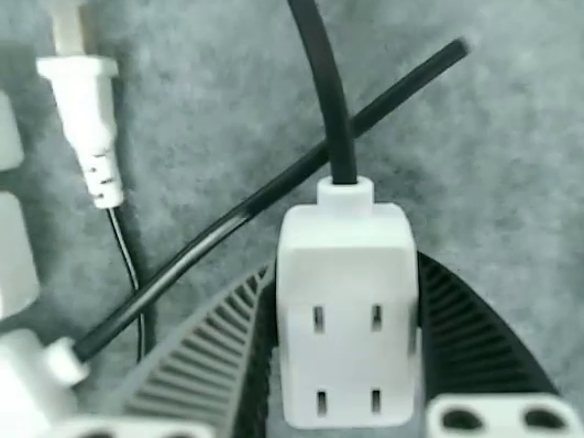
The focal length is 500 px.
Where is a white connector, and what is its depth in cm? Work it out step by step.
Pixel: (345, 264)
Edges: (277, 305), (417, 300)
Size in pixels = √((417 − 277)² + (305 − 300)²) = 140 px
Real size ≈ 2.7 cm
Distance = focal length × real size ÷ size in pixels = 500 × 2.7 ÷ 140 = 9.6 cm
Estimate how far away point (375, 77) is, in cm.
11.6
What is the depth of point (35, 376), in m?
0.115
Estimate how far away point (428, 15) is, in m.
0.114
